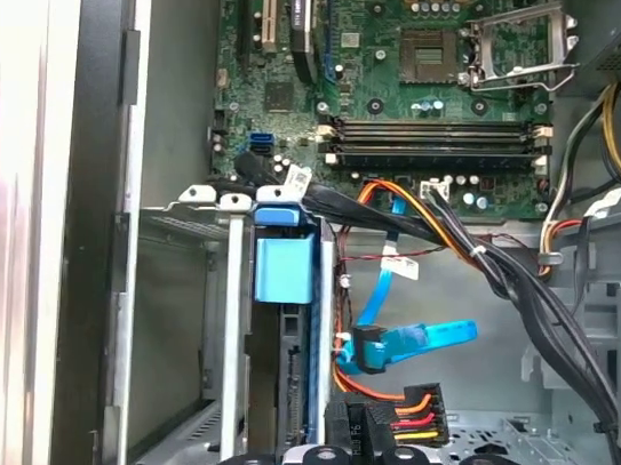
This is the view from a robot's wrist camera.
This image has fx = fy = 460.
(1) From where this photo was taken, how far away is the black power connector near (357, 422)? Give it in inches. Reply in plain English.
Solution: Looking through the camera, the black power connector near (357, 422) is about 6.0 inches away.
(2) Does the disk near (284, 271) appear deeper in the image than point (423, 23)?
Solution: no
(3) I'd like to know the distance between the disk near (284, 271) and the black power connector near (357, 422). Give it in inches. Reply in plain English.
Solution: From the disk near (284, 271) to the black power connector near (357, 422) it is 2.6 inches.
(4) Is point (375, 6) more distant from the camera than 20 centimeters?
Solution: yes
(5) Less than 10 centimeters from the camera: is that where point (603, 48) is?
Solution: no
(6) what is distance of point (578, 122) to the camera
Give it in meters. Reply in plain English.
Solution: Along the camera's viewing axis, point (578, 122) is 0.328 meters out.
